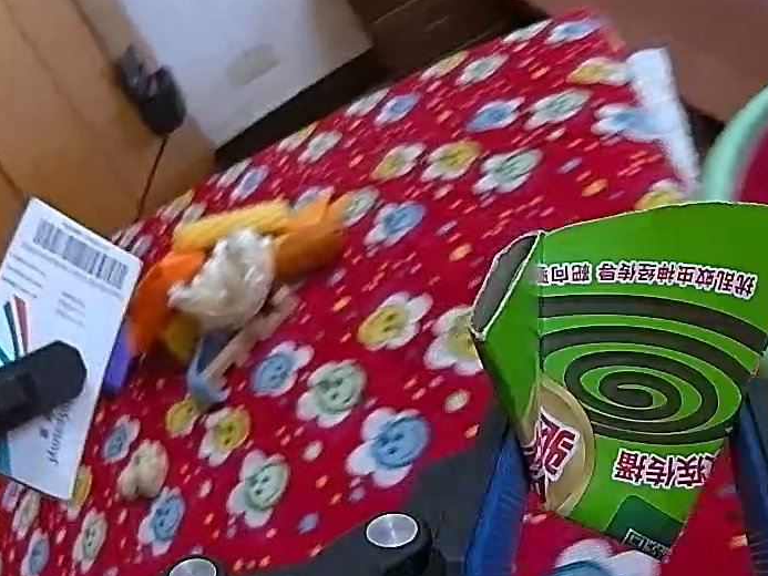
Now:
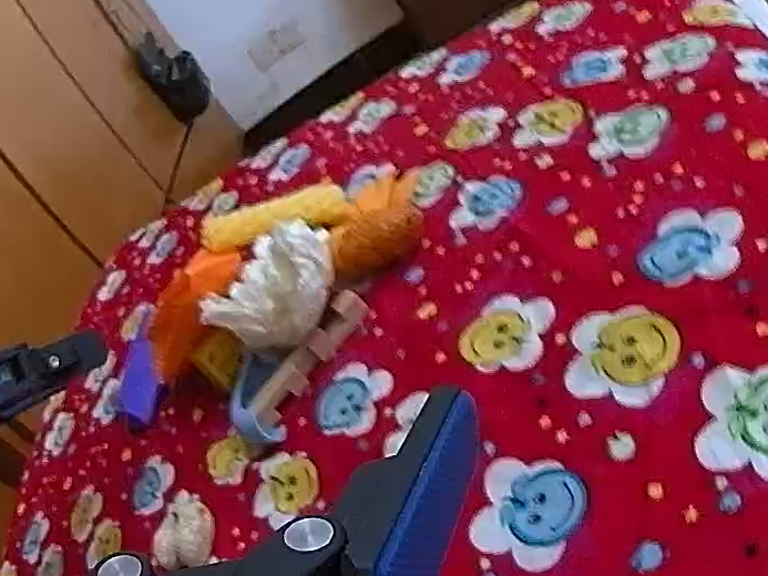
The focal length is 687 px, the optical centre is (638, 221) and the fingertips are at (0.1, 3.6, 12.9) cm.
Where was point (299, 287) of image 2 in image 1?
[245, 282]
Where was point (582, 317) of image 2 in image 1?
[446, 309]
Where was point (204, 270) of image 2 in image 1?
[173, 265]
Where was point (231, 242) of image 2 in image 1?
[197, 243]
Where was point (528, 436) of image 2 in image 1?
[395, 395]
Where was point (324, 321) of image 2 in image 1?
[264, 310]
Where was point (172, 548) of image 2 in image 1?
[133, 482]
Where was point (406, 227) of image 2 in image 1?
[332, 239]
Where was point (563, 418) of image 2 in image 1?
[421, 382]
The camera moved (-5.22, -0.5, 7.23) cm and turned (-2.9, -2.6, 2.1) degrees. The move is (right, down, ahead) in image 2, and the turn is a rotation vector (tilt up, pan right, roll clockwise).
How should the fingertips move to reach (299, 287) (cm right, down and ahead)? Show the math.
In image 1: (245, 282)
Lens distortion: too large to triangulate
Depth ≈ 25.7 cm
Right of the camera ≈ -13.9 cm
Down from the camera ≈ 2.7 cm
From the fingertips = (right, down, depth) − fingertips = (-13.9, 2.7, 25.7) − (0.1, 3.6, 12.9) = (-14.0, -0.9, 12.8) cm
Between the fingers? no
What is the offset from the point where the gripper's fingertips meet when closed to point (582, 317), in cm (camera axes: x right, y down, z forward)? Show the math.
In image 1: (446, 309)
Lens distortion: too large to triangulate
Depth ≈ 23.2 cm
Right of the camera = (x − centre x) × depth / focal length = (582 − 638) × 23.2 / 687 = -1.9 cm
Down from the camera = (y − centre y) × depth / focal length = (317 − 221) × 23.2 / 687 = 3.2 cm
From the fingertips = (right, down, depth) − fingertips = (-1.9, 3.2, 23.2) − (0.1, 3.6, 12.9) = (-2.0, -0.4, 10.3) cm
Between the fingers? no
